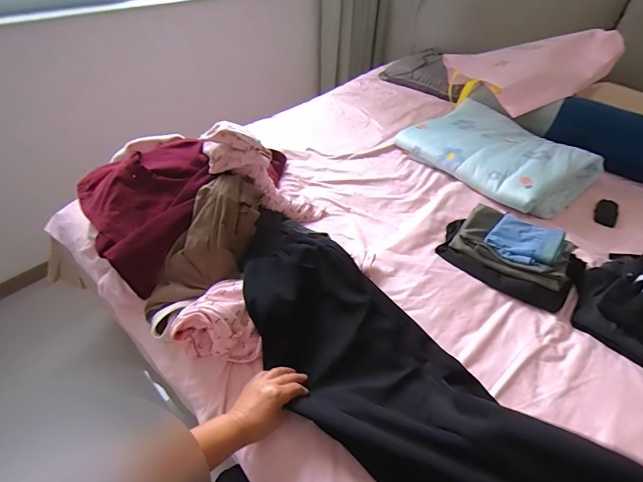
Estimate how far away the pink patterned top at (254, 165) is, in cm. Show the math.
Endpoints: (200, 136), (322, 210)
True size ~ 36.9 cm
Apparent size = sqrt((322 - 200)**2 + (210 - 136)**2) = 143 px
Focal length ~ 340 px
Depth = focal length * true size / apparent size = 340 * 36.9 / 143 = 87.7 cm
